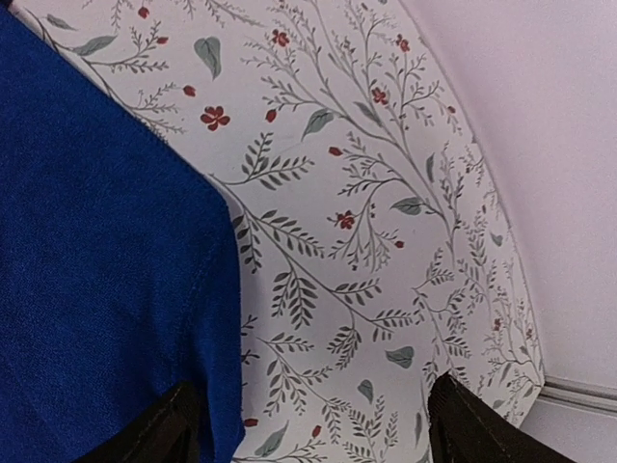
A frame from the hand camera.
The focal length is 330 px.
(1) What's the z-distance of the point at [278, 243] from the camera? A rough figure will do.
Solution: Roughly 20 centimeters.
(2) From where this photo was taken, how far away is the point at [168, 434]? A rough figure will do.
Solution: 7 centimeters.
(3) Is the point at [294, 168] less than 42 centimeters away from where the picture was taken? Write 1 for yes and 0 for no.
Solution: 1
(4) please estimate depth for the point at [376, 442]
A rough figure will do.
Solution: Its depth is about 22 centimeters.
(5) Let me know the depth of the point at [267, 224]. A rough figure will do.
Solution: Roughly 20 centimeters from the viewpoint.
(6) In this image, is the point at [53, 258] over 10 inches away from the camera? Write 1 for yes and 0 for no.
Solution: 0
